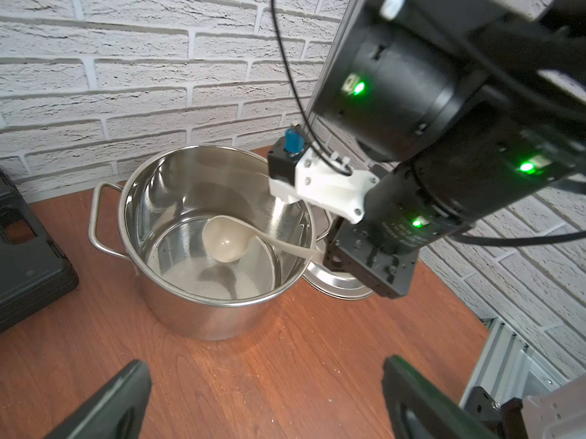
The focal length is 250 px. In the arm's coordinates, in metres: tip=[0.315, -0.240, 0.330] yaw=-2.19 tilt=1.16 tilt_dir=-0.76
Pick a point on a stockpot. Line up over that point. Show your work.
Stockpot: pixel (211, 308)
Spot straight below the gripper: (197, 416)
Offset right in the image ≈ -0.012 m (as if seen from straight overhead; perspective puts the point's pixel right of the landing spot)
Offset up in the image ≈ 0.086 m
Image right, in the arm's axes = (cos(yaw), sin(yaw)) = (cos(-2.19), sin(-2.19)) = (-0.580, -0.814)
Image up, in the arm's axes = (-sin(yaw), cos(yaw)) = (0.814, -0.580)
Move = offset right · image right + offset up · image up = -0.012 · (-0.580, -0.814) + 0.086 · (0.814, -0.580) = (0.077, -0.040) m
Target = tip + move = (0.315, -0.240) + (0.077, -0.040) = (0.392, -0.280) m
Distance to move = √(0.077² + (-0.040)²) = 0.087 m
Lined up before moving (within 0.02 m)? 0.087 ≥ 0.02, so no
